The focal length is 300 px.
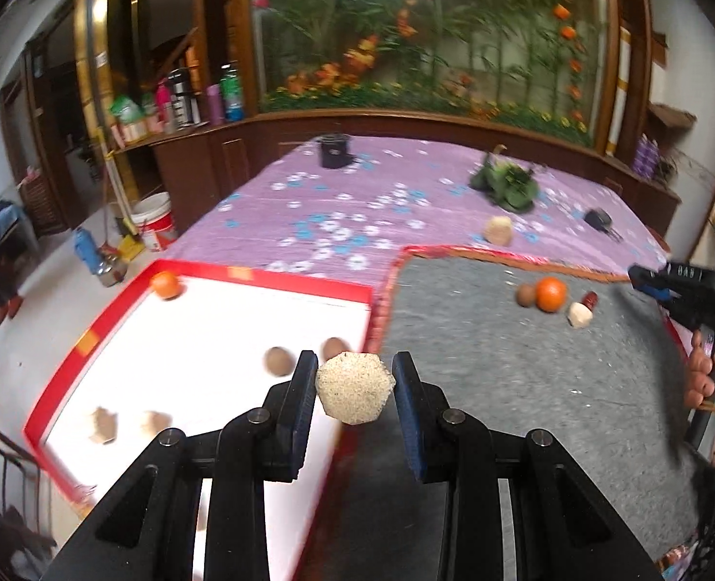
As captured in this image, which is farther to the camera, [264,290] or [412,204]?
[412,204]

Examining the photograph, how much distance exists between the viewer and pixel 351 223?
0.40 meters

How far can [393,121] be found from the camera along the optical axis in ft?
3.98

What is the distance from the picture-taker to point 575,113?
1.02 metres

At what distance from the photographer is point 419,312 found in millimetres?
268

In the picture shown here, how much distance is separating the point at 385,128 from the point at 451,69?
45.3 centimetres

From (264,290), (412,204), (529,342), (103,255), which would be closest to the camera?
(529,342)

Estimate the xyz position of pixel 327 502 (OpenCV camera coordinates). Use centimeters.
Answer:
(-1.8, 12.9, 14.8)

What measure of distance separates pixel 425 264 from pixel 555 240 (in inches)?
9.29

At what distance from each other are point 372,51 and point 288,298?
4.399ft

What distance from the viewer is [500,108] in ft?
3.69

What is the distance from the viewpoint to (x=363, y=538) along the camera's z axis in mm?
131

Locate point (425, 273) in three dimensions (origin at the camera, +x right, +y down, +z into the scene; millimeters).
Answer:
(70, -18, 303)

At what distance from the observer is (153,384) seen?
0.661 feet

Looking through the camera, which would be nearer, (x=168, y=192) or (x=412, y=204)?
(x=412, y=204)

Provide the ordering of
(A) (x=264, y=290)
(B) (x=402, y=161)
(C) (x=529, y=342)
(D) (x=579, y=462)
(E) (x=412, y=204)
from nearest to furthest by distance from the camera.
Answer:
(D) (x=579, y=462) < (C) (x=529, y=342) < (A) (x=264, y=290) < (E) (x=412, y=204) < (B) (x=402, y=161)

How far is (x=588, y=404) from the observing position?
0.609 ft

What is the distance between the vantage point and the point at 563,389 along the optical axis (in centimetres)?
20.1

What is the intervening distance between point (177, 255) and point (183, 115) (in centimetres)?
164.1

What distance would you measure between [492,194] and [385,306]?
1.074ft

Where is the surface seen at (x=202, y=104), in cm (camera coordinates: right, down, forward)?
(-85.4, -103.5, 125.6)

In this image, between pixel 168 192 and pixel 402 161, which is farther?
pixel 168 192

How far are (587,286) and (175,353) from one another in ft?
1.50
